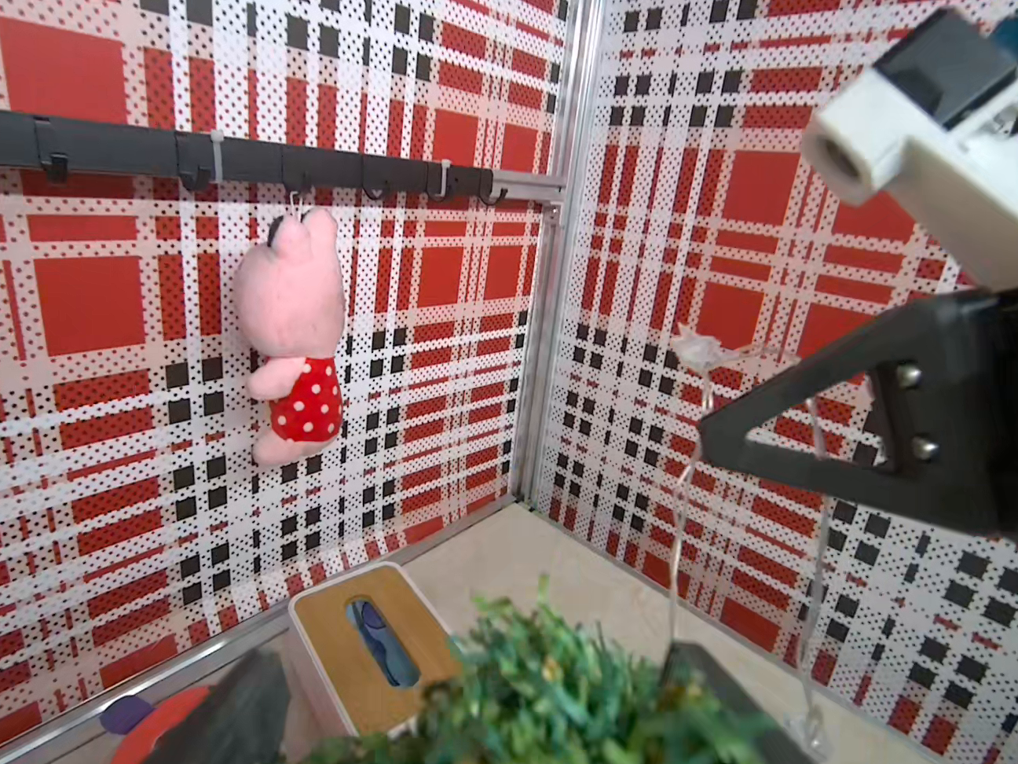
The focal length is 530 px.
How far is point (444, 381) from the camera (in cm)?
73.2
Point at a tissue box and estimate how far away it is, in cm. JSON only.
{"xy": [360, 695], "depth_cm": 44.7}
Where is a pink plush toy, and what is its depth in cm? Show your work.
Position in the image: (287, 285)
Opposite edges: (280, 220), (308, 455)
Size in the image = sqrt((308 - 280)^2 + (455 - 220)^2) = 237 px
Real size ≈ 18.7 cm
Distance = focal length * real size / size in the image = 530 * 18.7 / 237 = 41.8 cm
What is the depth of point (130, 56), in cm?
37.6
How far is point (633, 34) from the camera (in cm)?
66.6
